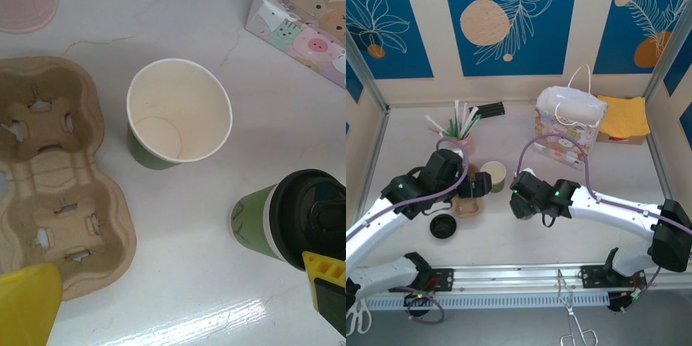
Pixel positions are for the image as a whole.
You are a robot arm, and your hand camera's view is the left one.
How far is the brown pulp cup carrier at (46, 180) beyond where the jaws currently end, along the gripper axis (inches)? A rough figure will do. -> 6 inches
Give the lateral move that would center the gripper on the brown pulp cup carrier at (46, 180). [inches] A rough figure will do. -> left 5 inches
